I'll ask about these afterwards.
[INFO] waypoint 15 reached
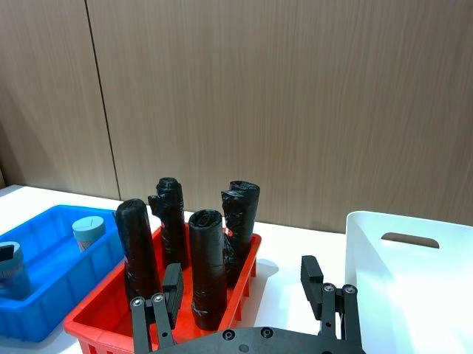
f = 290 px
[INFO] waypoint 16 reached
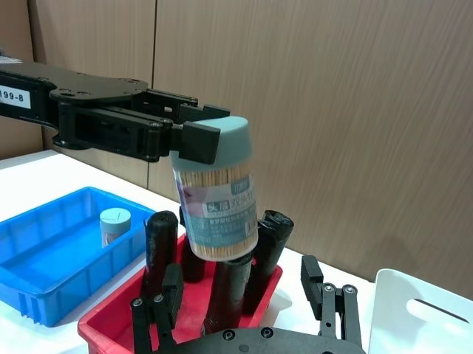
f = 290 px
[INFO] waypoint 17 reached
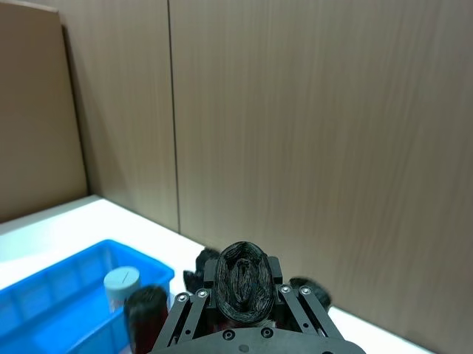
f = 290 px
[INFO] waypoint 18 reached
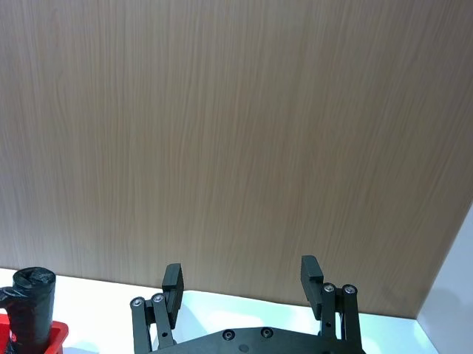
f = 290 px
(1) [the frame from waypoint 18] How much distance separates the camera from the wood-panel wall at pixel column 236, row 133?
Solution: Relative to the camera, the wood-panel wall at pixel column 236, row 133 sits at a depth of 44.5cm.
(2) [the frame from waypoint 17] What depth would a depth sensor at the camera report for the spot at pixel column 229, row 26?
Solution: The z-distance from the camera to the spot at pixel column 229, row 26 is 47.4cm.
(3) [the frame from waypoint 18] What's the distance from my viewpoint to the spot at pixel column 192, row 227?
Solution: Along the camera's viewing axis, the spot at pixel column 192, row 227 is 51.4cm out.
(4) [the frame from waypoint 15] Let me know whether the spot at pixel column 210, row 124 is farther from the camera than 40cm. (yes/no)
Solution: Yes
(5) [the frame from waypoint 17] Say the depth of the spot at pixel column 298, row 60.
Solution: The spot at pixel column 298, row 60 appears at a camera distance of 42.0cm.
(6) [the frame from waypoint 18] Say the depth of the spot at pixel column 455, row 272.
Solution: The spot at pixel column 455, row 272 appears at a camera distance of 48.7cm.
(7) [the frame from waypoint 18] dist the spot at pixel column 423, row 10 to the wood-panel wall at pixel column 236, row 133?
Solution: The vector from the spot at pixel column 423, row 10 to the wood-panel wall at pixel column 236, row 133 has a length of 29.0cm.
